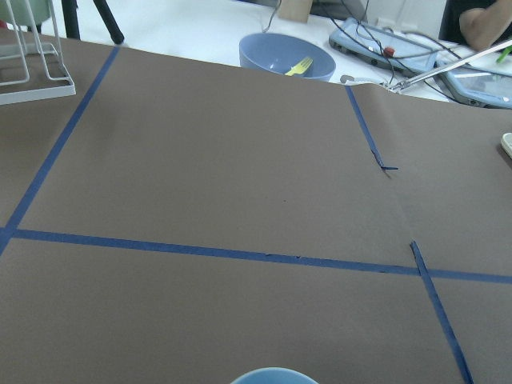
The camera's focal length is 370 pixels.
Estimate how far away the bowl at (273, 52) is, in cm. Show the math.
True size ~ 19.9 cm
Edge pixels: (239, 46), (335, 64)
Apparent size = sqrt((335 - 239)**2 + (64 - 46)**2) = 98 px
Distance from the camera = focal length * true size / apparent size = 370 * 19.9 / 98 = 75.1 cm
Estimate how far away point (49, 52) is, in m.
0.552
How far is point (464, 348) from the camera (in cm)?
33.2
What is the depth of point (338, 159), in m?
0.509
